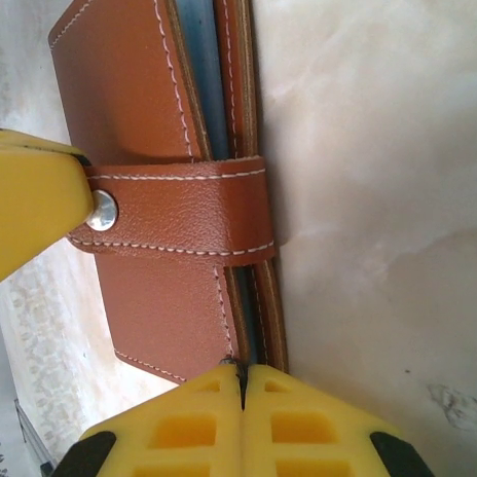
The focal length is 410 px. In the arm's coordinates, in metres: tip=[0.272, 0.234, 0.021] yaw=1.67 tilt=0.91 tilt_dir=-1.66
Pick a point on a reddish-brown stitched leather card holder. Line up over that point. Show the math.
Reddish-brown stitched leather card holder: pixel (184, 258)
Spot straight below the gripper: (282, 368)
Offset right in the image ≈ -0.013 m
Offset up in the image ≈ 0.030 m
Image right, in the arm's axes = (cos(yaw), sin(yaw)) = (cos(1.67), sin(1.67)) = (-0.099, 0.995)
Image up, in the arm's axes = (-sin(yaw), cos(yaw)) = (-0.995, -0.099)
Move = offset right * image right + offset up * image up = -0.013 * (-0.099, 0.995) + 0.030 * (-0.995, -0.099) = (-0.029, -0.016) m
Target = tip + move = (0.272, 0.234) + (-0.029, -0.016) = (0.243, 0.218) m
Length of the move = sqrt((-0.029)^2 + (-0.016)^2) = 0.033 m
Lined up before moving (within 0.02 m)? 0.033 >= 0.02, so no
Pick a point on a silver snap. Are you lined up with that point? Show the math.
Silver snap: pixel (102, 219)
Spot straight below the gripper: (282, 368)
Offset right in the image ≈ -0.036 m
Offset up in the image ≈ 0.036 m
Image right, in the arm's axes = (cos(yaw), sin(yaw)) = (cos(1.67), sin(1.67)) = (-0.099, 0.995)
Image up, in the arm's axes = (-sin(yaw), cos(yaw)) = (-0.995, -0.099)
Move = offset right * image right + offset up * image up = -0.036 * (-0.099, 0.995) + 0.036 * (-0.995, -0.099) = (-0.032, -0.039) m
Target = tip + move = (0.272, 0.234) + (-0.032, -0.039) = (0.240, 0.195) m
Length of the move = sqrt((-0.032)^2 + (-0.039)^2) = 0.050 m
Lined up (within 0.02 m)? 0.050 >= 0.02, so no
